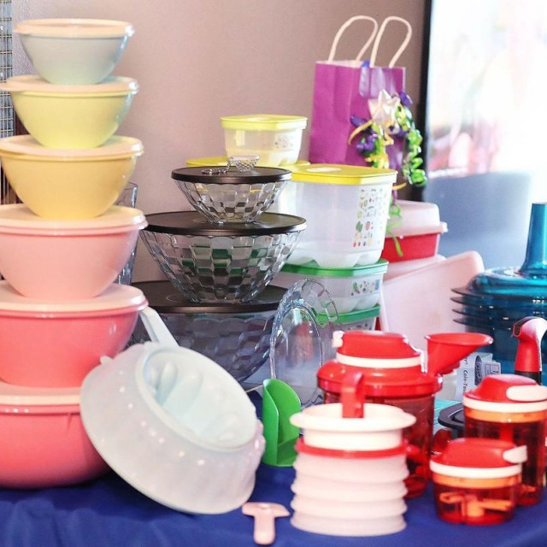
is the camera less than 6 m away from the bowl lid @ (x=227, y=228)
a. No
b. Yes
b

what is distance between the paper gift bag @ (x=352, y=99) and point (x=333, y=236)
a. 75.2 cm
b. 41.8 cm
b

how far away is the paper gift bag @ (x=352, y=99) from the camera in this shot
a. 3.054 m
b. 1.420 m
a

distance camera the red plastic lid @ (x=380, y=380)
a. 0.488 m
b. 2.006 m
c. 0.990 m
b

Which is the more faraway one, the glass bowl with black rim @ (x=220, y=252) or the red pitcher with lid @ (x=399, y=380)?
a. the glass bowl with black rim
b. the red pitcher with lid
a

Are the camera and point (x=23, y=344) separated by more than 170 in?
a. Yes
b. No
b

